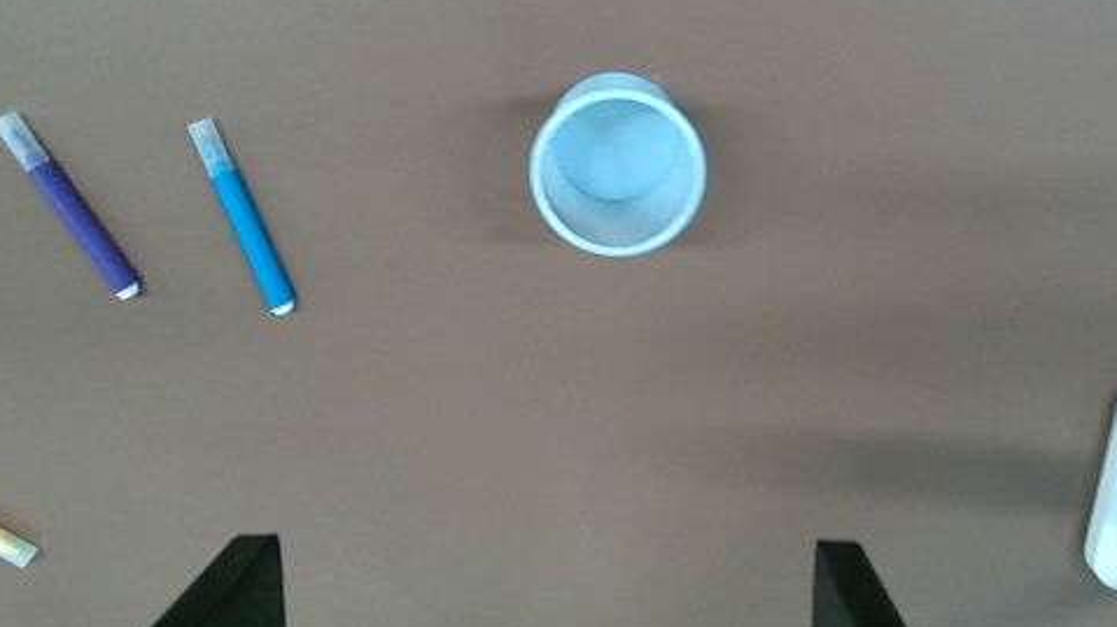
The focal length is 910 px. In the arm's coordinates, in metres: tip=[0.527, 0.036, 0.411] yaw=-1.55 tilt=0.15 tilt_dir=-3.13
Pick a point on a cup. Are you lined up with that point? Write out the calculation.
Cup: at (616, 155)
Spot straight below the gripper: (595, 153)
Error right in the image: about 0.013 m
Error up in the image: about -0.001 m
Image right, in the arm's axes = (cos(yaw), sin(yaw)) = (cos(-1.55), sin(-1.55)) = (0.021, -1.000)
Image up, in the arm's axes = (-sin(yaw), cos(yaw)) = (1.000, 0.021)
Move = error right * image right + error up * image up = 0.013 * (0.021, -1.000) + (-0.001) * (1.000, 0.021) = (-0.001, -0.013) m
Target = tip + move = (0.527, 0.036) + (-0.001, -0.013) = (0.526, 0.023) m
Distance to move = sqrt((-0.001)^2 + (-0.013)^2) = 0.013 m
Lined up (within 0.02 m)? 0.013 < 0.02, so yes
